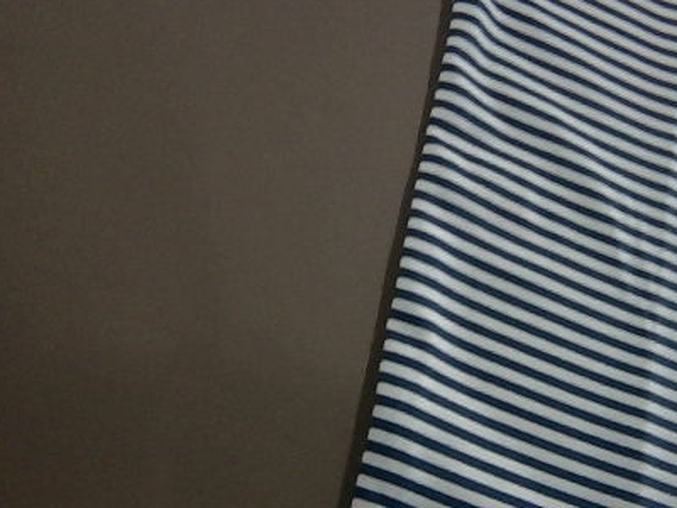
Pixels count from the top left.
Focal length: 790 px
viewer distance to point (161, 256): 22 centimetres
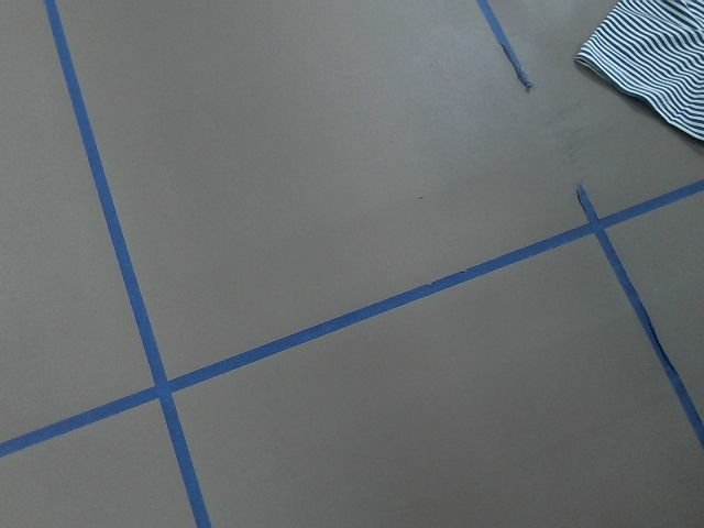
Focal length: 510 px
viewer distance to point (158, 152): 46 centimetres
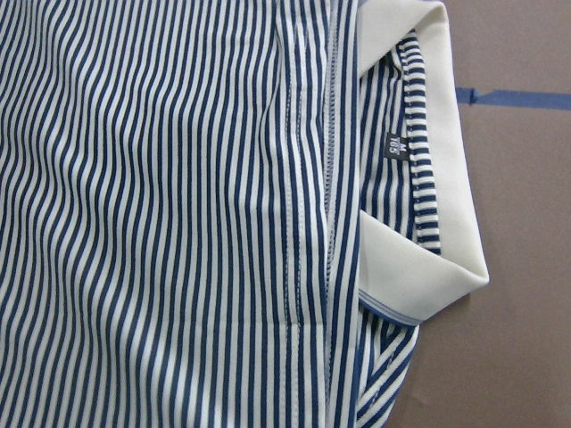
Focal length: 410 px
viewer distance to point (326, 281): 21 centimetres
